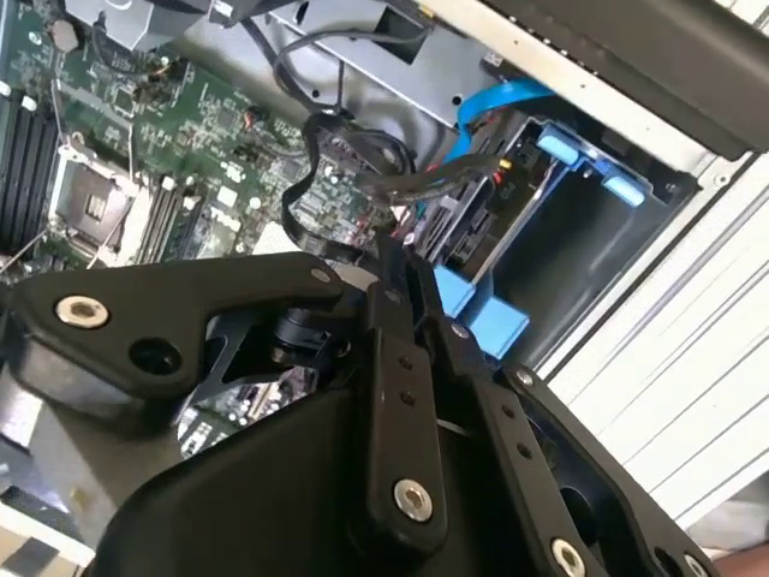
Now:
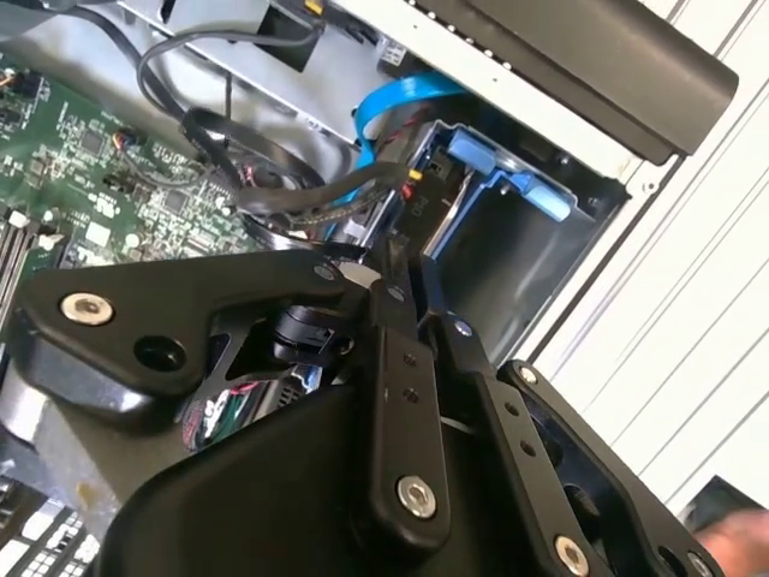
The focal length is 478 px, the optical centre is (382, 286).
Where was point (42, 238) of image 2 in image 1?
[186, 199]
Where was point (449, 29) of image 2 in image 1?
[545, 42]
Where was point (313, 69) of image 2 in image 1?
[420, 62]
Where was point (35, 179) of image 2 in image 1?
[180, 149]
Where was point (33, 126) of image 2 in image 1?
[180, 105]
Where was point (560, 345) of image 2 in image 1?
[636, 316]
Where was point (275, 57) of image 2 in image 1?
[389, 51]
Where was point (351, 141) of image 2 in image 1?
[450, 125]
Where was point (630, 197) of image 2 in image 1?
[701, 189]
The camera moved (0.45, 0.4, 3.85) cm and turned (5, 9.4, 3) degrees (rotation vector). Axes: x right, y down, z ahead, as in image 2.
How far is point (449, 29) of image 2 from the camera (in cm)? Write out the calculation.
Same point in image 1: (545, 42)
Lens distortion: small
Corrected for the turn = (545, 42) rotated by (-5, -9.4, -3) degrees = (446, 95)
Parallax in y = 95 - 29 = 66 px
Pixels from centre = 95 - 286 = -191 px
Depth = (focal length × move down - pixels from centre × move ahead) / parallax = (478 × 0.4 - (-191) × 3.85) / 66 = (191.2 - (-735.35)) / 66 = 926.55 / 66 = 14.0 cm
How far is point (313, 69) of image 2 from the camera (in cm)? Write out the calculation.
Same point in image 1: (420, 62)
Lens distortion: small
Corrected for the turn = (420, 62) rotated by (-5, -9.4, -3) degrees = (331, 111)
Parallax in y = 111 - 69 = 42 px
Pixels from centre = 111 - 286 = -175 px
Depth = (focal length × move down - pixels from centre × move ahead) / parallax = (478 × 0.4 - (-175) × 3.85) / 42 = (191.2 - (-673.75)) / 42 = 864.95 / 42 = 20.6 cm
